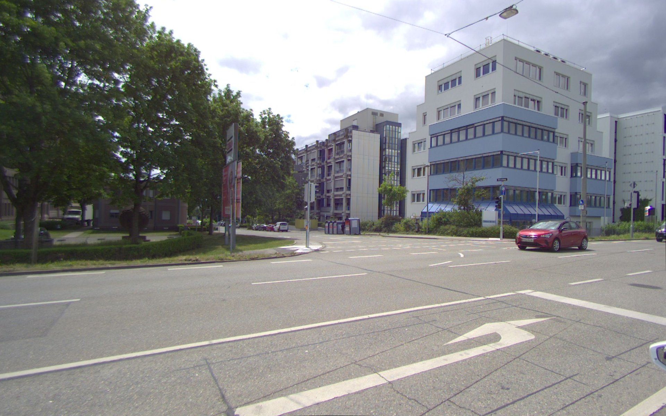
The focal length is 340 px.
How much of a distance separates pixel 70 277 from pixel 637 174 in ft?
248

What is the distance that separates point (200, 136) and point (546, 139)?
3979cm

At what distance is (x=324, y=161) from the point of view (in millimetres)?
74514

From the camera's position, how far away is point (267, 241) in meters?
20.1

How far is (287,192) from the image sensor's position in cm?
7574

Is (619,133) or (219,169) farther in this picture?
(619,133)

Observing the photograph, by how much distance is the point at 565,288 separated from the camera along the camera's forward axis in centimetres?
698

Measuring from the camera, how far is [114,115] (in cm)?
1636

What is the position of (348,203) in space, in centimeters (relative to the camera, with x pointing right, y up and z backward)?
(246, 130, -6407)

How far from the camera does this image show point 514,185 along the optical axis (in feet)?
128

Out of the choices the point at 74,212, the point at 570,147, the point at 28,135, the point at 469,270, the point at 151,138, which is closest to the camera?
the point at 469,270

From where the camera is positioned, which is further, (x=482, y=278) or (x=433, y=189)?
(x=433, y=189)

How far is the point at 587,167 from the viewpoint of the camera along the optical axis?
46.7m

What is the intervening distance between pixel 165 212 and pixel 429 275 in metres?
46.5

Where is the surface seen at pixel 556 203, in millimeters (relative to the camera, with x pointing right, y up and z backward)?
(28799, 845, -44513)

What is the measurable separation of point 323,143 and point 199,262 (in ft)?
216

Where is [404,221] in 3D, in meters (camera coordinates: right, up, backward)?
(7.36, -1.15, -36.57)

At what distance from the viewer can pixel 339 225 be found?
43.0 metres

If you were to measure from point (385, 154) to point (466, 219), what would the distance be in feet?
145

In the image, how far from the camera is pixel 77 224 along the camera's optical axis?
45.6 m

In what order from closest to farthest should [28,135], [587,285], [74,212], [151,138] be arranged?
[587,285], [28,135], [151,138], [74,212]

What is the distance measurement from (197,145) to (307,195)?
9.65m

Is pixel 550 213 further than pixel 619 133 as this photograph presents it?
No
